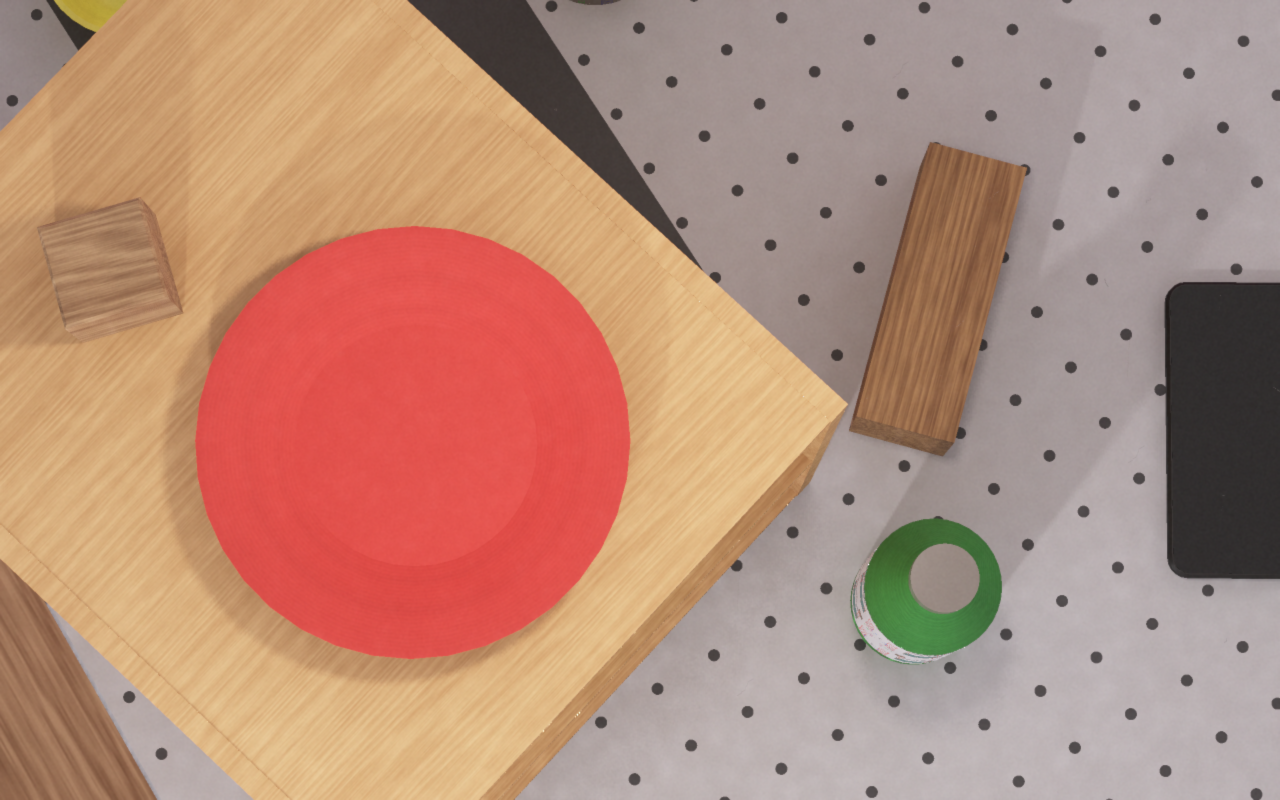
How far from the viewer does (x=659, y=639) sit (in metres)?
1.565

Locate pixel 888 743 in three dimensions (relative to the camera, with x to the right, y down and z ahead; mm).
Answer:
(121, 168, 1568)

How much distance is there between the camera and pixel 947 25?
5.284ft

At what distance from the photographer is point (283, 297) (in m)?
1.251

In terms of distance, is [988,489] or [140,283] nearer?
[140,283]

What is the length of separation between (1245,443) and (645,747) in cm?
33.0

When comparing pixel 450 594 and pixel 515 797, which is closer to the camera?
pixel 450 594

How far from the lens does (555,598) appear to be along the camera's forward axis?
1.234 meters

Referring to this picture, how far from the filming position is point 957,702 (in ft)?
5.151

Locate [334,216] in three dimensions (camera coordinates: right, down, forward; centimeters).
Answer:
(-12.1, -7.3, 127.2)

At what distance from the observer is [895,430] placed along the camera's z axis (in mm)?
1535

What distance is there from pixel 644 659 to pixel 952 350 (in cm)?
21.5

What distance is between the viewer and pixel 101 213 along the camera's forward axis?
123.1cm

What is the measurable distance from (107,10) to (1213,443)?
1.934ft

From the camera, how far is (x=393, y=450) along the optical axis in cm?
125.7

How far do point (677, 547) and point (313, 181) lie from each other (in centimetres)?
20.5
